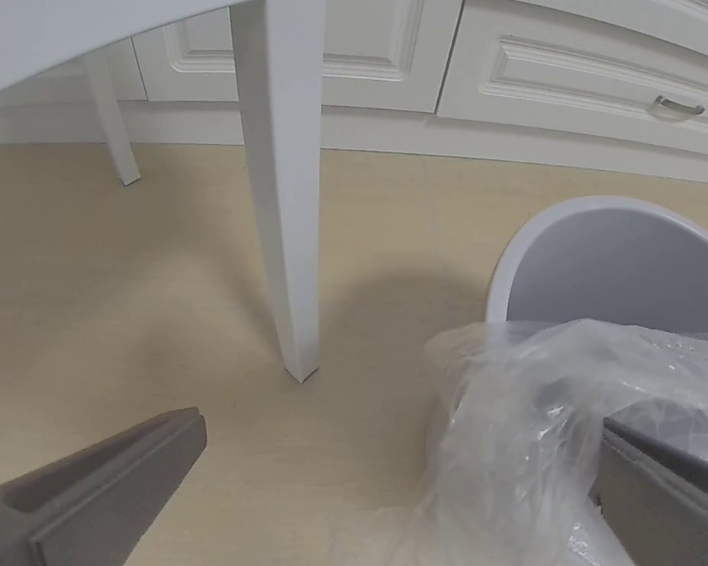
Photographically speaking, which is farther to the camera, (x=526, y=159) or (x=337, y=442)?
(x=526, y=159)

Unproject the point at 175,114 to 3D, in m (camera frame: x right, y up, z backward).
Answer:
(-0.259, 0.232, -0.506)

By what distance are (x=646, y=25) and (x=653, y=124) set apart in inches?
7.90

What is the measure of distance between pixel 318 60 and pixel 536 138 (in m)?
0.533

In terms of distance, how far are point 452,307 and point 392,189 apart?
195 millimetres

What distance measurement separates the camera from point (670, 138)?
0.524m

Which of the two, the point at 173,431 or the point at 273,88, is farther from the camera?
the point at 273,88

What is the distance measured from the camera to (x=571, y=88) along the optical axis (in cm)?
46.3

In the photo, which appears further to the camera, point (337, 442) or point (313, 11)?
point (337, 442)

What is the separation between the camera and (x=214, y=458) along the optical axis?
0.344m

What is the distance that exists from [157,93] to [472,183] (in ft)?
1.537

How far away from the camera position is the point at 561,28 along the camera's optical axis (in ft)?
1.262

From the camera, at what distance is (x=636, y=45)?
15.28 inches

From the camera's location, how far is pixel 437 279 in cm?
46.8

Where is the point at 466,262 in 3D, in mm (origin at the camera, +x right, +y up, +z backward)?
(140, 24, -484)

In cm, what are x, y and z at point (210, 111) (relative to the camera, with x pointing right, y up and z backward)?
(-20.4, 23.5, -50.6)

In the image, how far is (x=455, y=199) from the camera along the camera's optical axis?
54.1 centimetres

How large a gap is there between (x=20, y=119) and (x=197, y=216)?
0.369 metres

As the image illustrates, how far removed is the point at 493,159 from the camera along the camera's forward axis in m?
0.590

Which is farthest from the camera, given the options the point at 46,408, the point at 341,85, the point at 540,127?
the point at 540,127

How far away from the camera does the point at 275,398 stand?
378 millimetres

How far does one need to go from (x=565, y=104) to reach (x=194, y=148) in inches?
21.89

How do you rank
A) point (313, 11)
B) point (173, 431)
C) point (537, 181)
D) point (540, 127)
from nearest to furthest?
point (173, 431) < point (313, 11) < point (540, 127) < point (537, 181)
